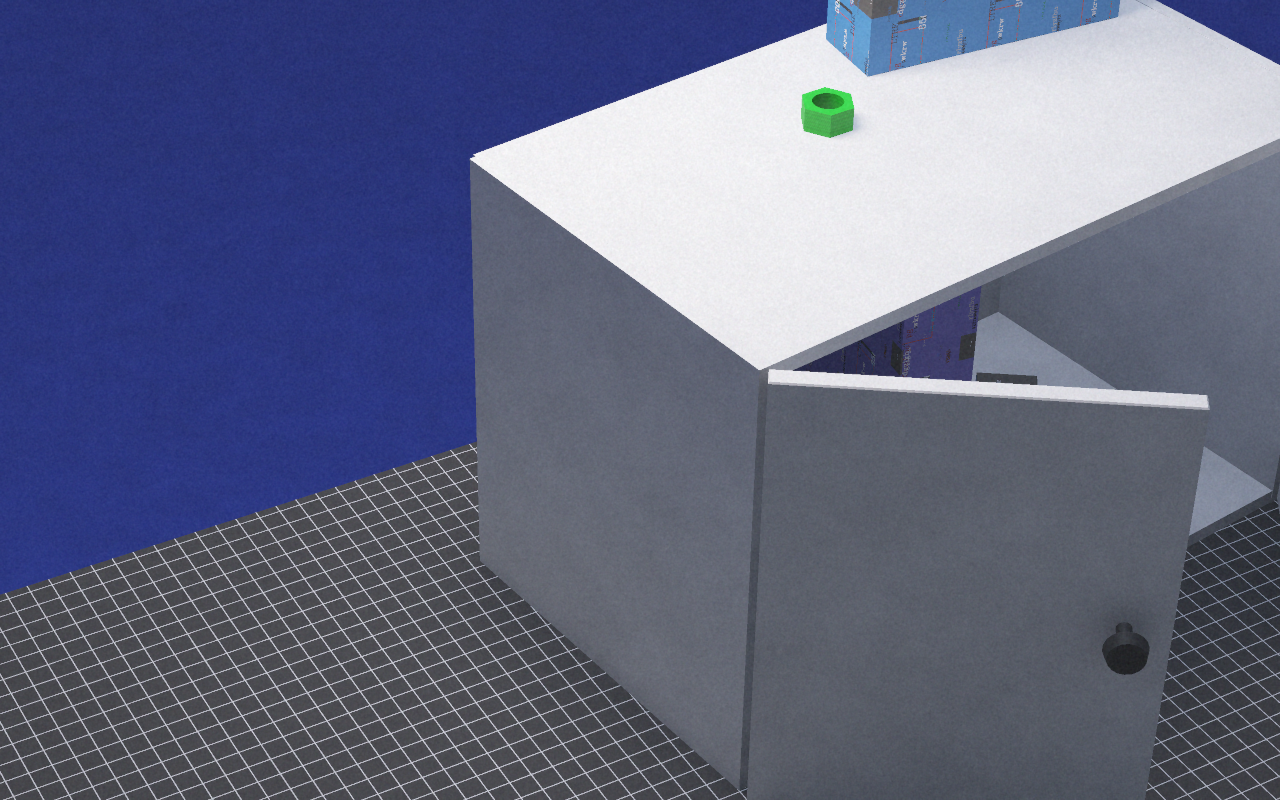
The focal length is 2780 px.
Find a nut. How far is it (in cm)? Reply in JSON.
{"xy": [827, 112], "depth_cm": 178.7}
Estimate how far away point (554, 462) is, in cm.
181.9
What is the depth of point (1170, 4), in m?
4.603
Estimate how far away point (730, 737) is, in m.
1.760
